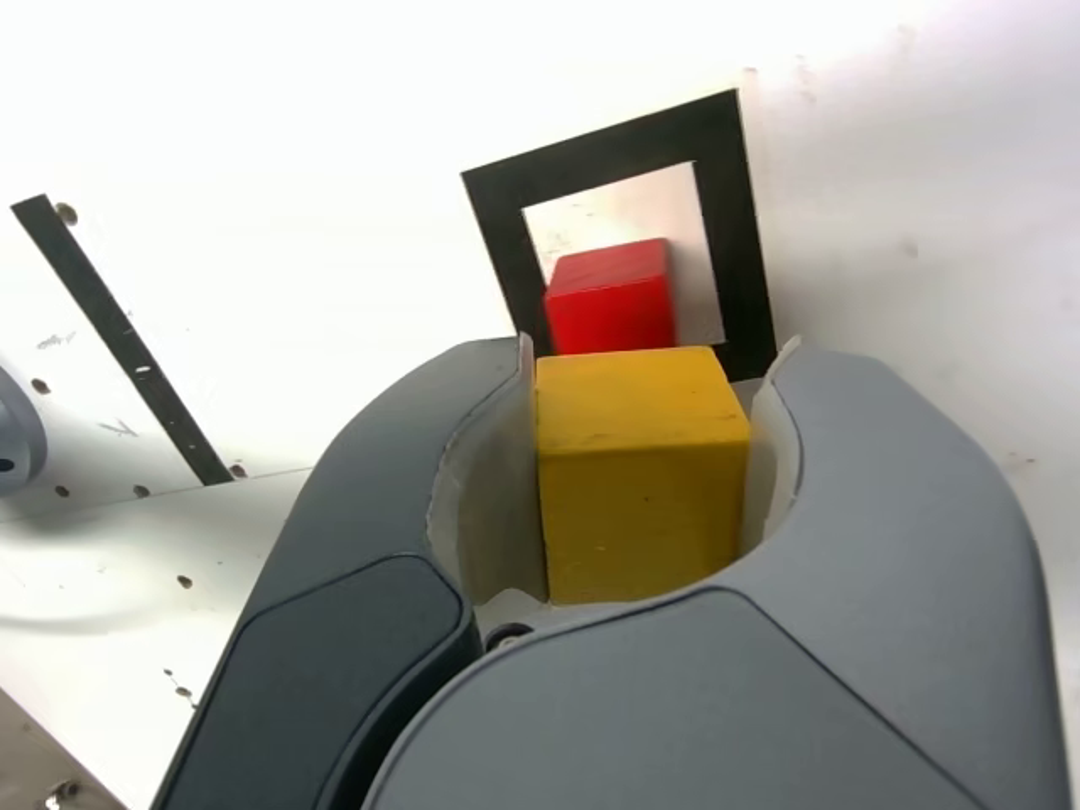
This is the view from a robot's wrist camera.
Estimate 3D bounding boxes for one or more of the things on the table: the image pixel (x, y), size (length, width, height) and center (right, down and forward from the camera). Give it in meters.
- red cube: [618, 297]; [0.039, 0.026, 0.042]; [0.025, -0.040, 0.230] m

